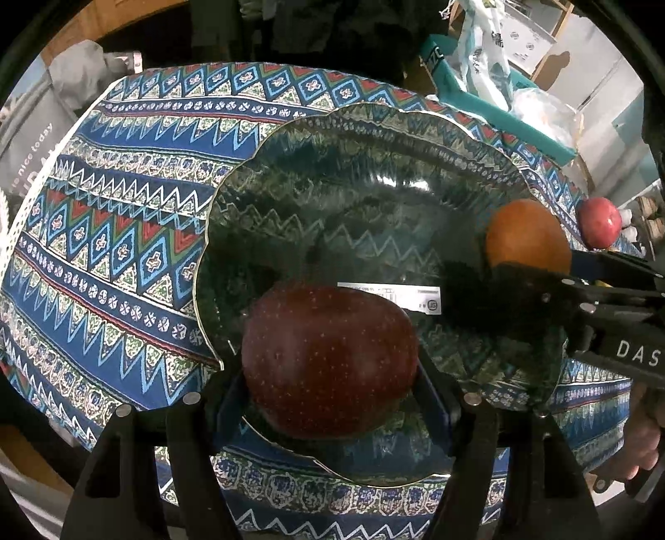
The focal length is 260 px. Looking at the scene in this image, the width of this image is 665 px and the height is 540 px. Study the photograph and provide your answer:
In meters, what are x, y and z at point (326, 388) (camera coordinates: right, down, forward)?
(-0.001, 0.033, 0.073)

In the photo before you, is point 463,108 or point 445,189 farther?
point 463,108

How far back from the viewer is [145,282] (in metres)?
0.154

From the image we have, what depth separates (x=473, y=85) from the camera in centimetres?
31.5

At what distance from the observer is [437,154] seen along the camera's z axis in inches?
7.31

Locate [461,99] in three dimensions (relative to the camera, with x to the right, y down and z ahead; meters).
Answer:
(0.204, -0.281, 0.284)

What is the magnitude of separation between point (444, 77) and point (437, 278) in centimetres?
37.5

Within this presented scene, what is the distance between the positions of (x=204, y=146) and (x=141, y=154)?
0.073 m

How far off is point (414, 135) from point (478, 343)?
174 mm

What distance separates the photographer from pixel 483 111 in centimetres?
28.9

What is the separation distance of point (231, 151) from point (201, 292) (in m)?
0.140

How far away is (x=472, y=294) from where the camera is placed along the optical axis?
0.173m

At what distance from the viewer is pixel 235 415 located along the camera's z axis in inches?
2.99

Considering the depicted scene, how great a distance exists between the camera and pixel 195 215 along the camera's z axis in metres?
0.174

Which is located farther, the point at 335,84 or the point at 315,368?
the point at 335,84

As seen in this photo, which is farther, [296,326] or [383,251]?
[383,251]

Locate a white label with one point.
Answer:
(389, 297)

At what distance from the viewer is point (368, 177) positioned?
192 mm

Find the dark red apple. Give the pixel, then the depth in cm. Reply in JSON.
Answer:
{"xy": [331, 359], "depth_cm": 7.4}
